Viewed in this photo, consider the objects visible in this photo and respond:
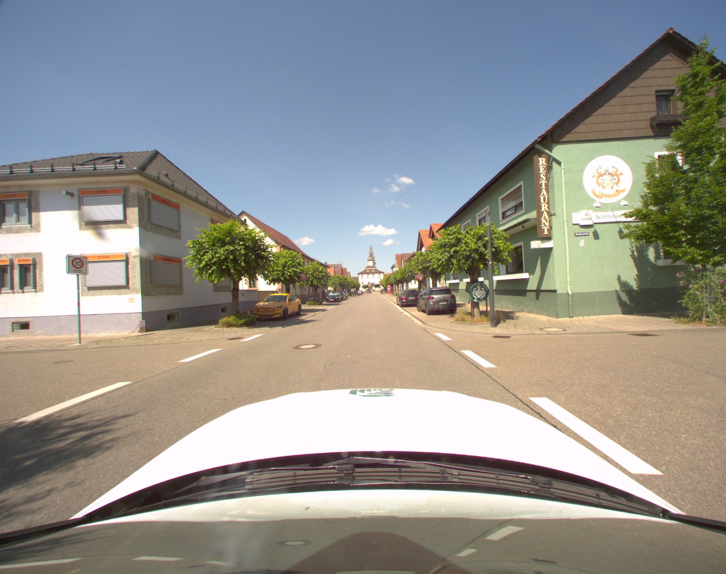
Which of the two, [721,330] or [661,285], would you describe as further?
[661,285]

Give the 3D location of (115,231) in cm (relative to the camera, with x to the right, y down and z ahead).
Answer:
(-1089, -239, 1219)

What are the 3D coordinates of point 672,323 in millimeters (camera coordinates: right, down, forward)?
(10300, 1209, 8895)

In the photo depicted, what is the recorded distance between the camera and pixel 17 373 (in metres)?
6.03

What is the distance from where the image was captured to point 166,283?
1354cm

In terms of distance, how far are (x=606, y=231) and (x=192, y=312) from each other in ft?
67.5

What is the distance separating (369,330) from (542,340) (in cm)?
556

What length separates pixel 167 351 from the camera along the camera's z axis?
8.09m

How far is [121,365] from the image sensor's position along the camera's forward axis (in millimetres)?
6436

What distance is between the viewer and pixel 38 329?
40.5 feet

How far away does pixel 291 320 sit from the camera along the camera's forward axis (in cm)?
1665

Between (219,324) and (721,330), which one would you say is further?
(219,324)

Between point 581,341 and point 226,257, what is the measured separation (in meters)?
13.2

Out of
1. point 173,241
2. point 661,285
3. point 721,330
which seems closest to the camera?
point 721,330

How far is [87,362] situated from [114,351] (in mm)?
1579

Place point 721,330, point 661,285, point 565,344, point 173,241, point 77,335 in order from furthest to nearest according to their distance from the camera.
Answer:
1. point 173,241
2. point 77,335
3. point 661,285
4. point 721,330
5. point 565,344

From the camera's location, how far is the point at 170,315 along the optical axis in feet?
47.4

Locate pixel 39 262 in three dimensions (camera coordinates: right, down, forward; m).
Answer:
(-14.32, -1.07, 12.33)

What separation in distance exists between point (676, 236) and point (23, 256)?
1017 inches

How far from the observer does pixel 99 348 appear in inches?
364

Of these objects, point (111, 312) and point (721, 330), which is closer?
point (721, 330)

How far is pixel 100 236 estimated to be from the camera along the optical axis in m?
12.2

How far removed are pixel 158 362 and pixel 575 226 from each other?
15188mm
